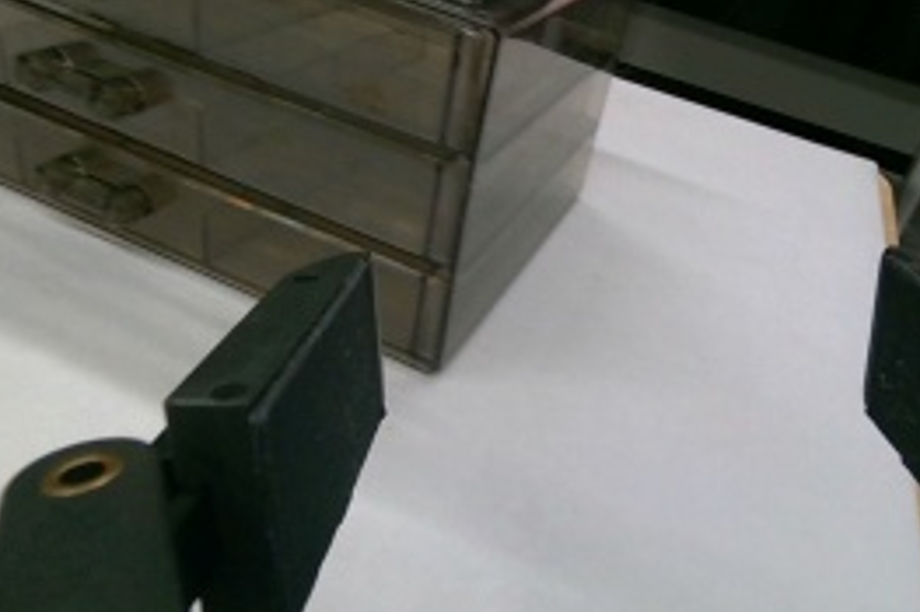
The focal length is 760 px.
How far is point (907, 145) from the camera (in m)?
1.687
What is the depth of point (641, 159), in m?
0.373
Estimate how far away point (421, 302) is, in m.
0.207
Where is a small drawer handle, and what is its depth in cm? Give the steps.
Position in the image: (117, 89)
Endpoints: (22, 52), (157, 102)
Size in the image = √((157 - 22)² + (102 - 52)²) = 144 px
True size ≈ 3.9 cm
Distance from the camera = focal length × true size / size in the image = 760 × 3.9 / 144 = 20.6 cm
